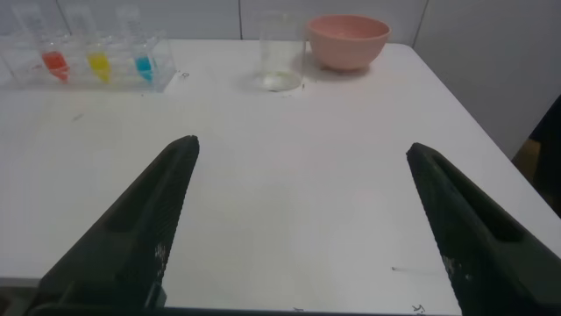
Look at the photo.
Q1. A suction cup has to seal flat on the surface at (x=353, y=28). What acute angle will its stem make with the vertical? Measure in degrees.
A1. About 63°.

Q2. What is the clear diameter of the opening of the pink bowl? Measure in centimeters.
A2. About 14.2 cm.

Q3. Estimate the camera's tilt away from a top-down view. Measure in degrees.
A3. About 49°.

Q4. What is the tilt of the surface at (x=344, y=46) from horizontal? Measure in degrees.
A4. About 72°.

